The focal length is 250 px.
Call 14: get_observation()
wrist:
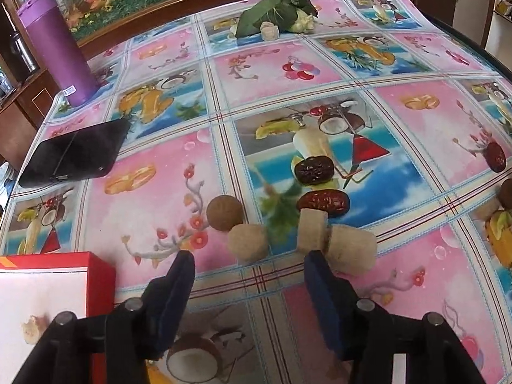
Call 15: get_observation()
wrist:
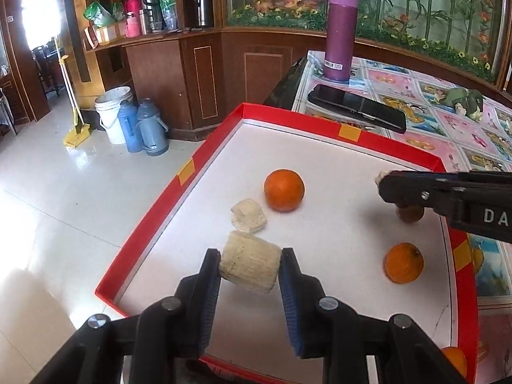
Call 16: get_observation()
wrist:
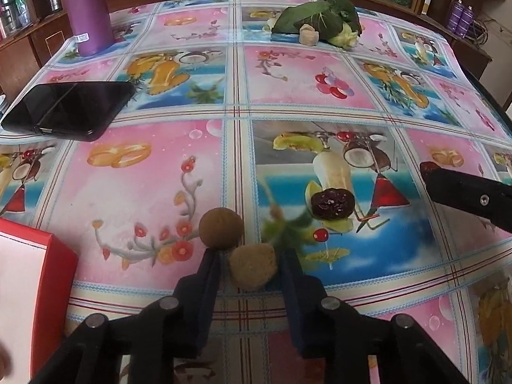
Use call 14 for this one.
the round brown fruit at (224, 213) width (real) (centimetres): 2
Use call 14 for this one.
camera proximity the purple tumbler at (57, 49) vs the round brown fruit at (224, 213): round brown fruit
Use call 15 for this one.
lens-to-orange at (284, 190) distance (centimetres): 19
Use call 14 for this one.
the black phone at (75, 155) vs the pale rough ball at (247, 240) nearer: pale rough ball
